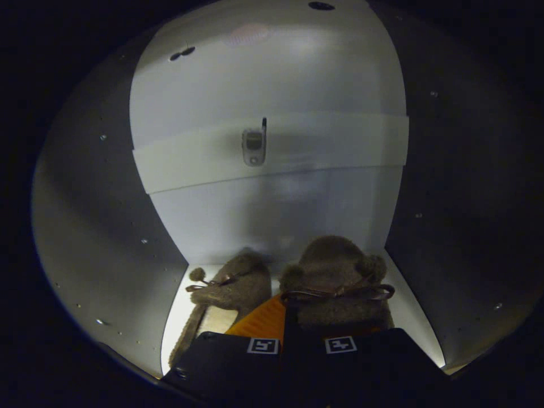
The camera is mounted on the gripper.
### Which of the surface at <273, 162> or the surface at <292, 110> is the shorter distance from the camera?
the surface at <292, 110>

### From where the camera sits, does the white shoe cabinet at <276, 215> lie nearer than the white cross rail at <332, 144>? Write 1 for yes and 0 for no.
0

### Camera-to-surface at <386, 205> range (millimetres)?
211 millimeters

### Report the depth value at the flip phone at <254, 146>. (Unit: millimetres)
180 millimeters

### Camera-to-surface at <335, 86> range (millimetres)?
138 millimeters

### At what distance from the camera does the surface at <412, 292> appear (millimetres)?
162 millimeters

